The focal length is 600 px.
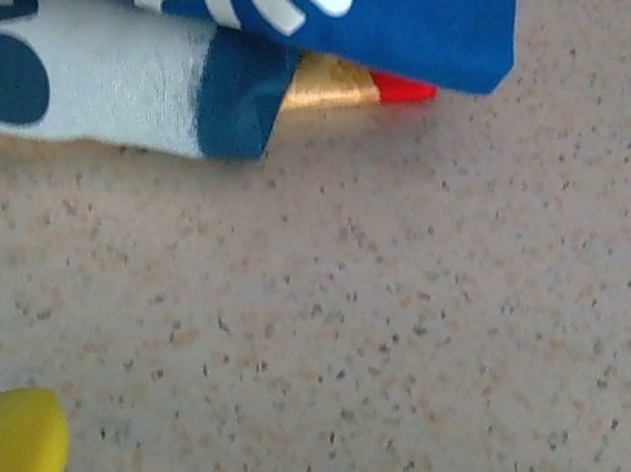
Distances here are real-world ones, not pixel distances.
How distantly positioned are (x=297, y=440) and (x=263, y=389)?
0.052 ft

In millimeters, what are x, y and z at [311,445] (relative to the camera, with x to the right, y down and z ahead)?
(-1, 52, 152)

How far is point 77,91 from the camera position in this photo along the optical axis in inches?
6.58

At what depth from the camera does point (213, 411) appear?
0.156 metres

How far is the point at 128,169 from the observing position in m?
0.201

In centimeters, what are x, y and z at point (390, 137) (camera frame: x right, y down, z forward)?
(2.8, -3.6, 21.8)

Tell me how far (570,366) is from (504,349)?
19 mm

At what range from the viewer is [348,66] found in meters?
0.214

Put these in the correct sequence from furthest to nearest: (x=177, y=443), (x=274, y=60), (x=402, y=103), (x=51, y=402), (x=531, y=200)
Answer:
1. (x=402, y=103)
2. (x=531, y=200)
3. (x=274, y=60)
4. (x=177, y=443)
5. (x=51, y=402)

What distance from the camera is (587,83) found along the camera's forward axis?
0.808 ft

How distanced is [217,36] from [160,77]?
0.020 metres

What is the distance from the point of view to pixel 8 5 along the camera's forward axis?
0.532 ft

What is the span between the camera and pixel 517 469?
5.95 inches

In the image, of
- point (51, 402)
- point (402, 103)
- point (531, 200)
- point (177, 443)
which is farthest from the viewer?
point (402, 103)

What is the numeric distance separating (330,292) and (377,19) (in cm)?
7.9

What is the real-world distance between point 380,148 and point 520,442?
0.355 feet

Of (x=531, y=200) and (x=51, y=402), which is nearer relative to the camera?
(x=51, y=402)

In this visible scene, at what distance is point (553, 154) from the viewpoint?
0.219m

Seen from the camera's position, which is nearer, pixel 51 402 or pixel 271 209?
pixel 51 402

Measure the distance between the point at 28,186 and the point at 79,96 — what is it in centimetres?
4.3

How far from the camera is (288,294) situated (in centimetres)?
17.7

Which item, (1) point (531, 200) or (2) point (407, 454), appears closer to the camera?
(2) point (407, 454)

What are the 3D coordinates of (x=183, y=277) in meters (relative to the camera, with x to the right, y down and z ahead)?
(-0.038, 0.012, 0.178)
